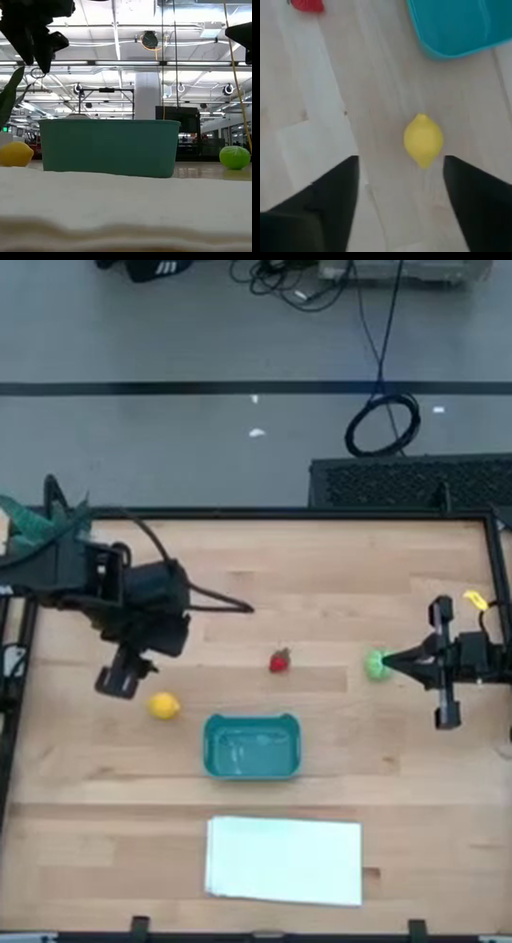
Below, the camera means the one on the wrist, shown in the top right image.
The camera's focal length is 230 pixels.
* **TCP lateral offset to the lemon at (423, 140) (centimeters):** 3.1 to the right
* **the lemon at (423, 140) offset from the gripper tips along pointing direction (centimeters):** 12.1
